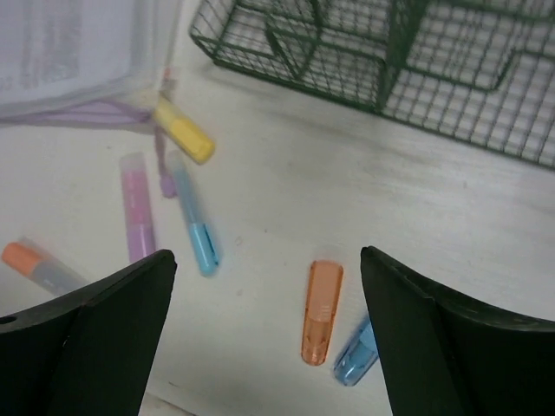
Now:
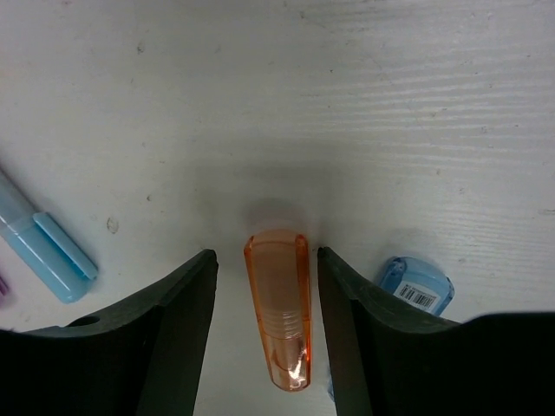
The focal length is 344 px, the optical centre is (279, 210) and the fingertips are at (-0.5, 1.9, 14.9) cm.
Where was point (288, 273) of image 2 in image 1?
[331, 281]
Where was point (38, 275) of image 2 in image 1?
[195, 253]
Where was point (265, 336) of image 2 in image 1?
[307, 320]
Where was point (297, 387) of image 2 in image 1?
[315, 362]
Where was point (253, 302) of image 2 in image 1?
[307, 294]
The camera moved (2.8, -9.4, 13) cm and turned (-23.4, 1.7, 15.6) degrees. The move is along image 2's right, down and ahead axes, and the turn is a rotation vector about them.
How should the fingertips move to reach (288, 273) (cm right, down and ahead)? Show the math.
In image 1: (331, 281)
Lens distortion: small
Without the rotation = (331, 281) rotated by (23.4, -1.7, -15.6) degrees = (319, 125)
Shift in y = 125 - 273 = -148 px
Pixels from centre = 125 - 210 = -85 px
Depth = (focal length · move down - pixels from centre · move ahead) / shift = (344 · (-9.4) - (-85) · 13) / (-148) = (-3233.6 - (-1105)) / (-148) = -2128.6 / (-148) = 14.4 cm
Right of the camera = (x - centre x) · depth / focal length = (288 - 279) · 14.4 / 344 = 0.4 cm
Down from the camera = (y - centre y) · depth / focal length = (273 - 210) · 14.4 / 344 = 2.6 cm
Offset = (right, down, depth) - fingertips = (0.4, 2.6, 14.4) - (-0.5, 1.9, 14.9) = (0.9, 0.7, -0.5) cm
Would closing now pinch that exact spot? yes
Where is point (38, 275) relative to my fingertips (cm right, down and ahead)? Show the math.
In image 1: (195, 253)
Lens distortion: small
Without the rotation = (195, 253) rotated by (23.4, -1.7, -15.6) degrees = (178, 135)
Shift in x = 178 - 38 = 140 px
Pixels from centre = 178 - 279 = -101 px
Depth = (focal length · move right - pixels from centre · move ahead) / shift = (344 · 2.8 - (-101) · 13) / 140 = (963.2 - (-1313)) / 140 = 2276.2 / 140 = 16.3 cm
Right of the camera ≈ -11.6 cm
Down from the camera ≈ 3.1 cm
Offset = (right, down, depth) - fingertips = (-11.6, 3.1, 16.3) - (-0.5, 1.9, 14.9) = (-11.1, 1.2, 1.4) cm
Would closing now pinch that exact spot? no
